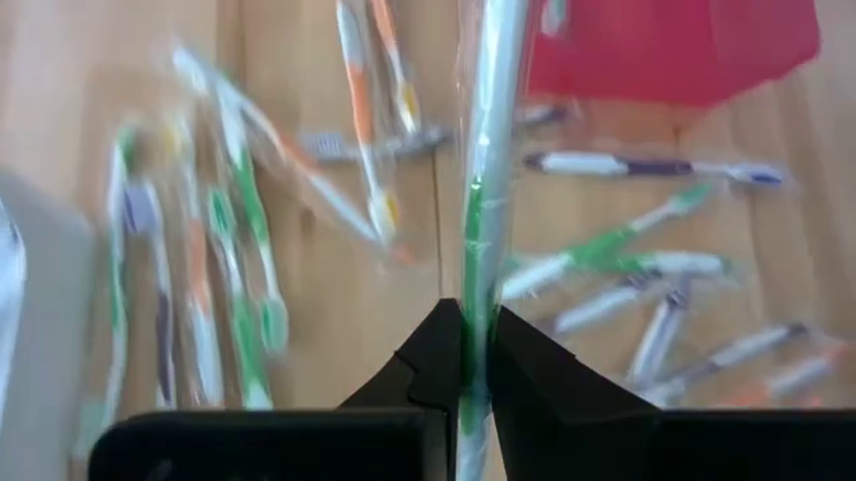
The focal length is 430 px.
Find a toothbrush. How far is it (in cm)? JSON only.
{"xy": [598, 165], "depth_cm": 29.3}
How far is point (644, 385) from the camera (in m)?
0.261
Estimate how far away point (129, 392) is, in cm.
23.2
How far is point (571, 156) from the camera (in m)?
0.292
